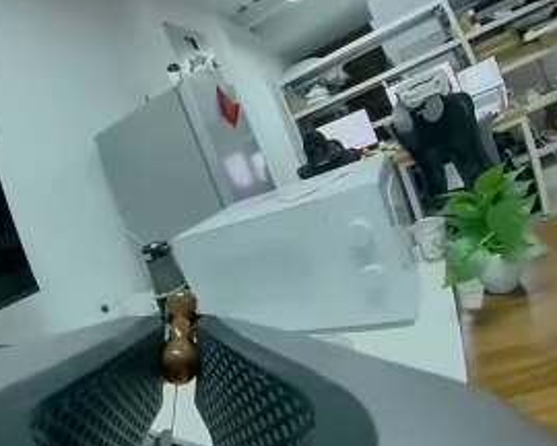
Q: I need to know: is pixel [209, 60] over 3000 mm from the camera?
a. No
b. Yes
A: a
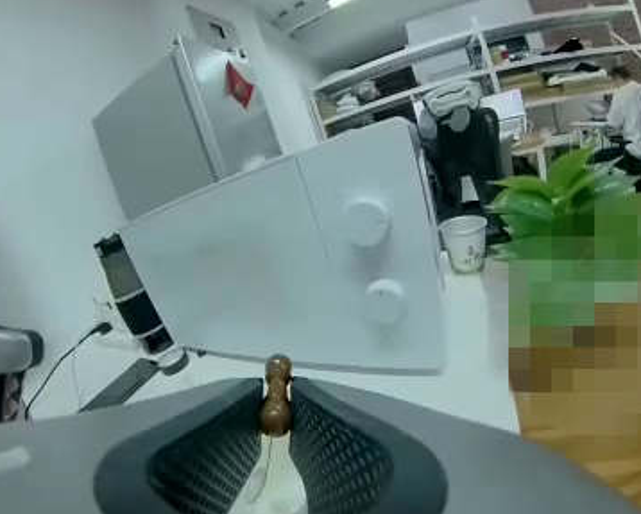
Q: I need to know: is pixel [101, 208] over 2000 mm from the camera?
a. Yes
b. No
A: b
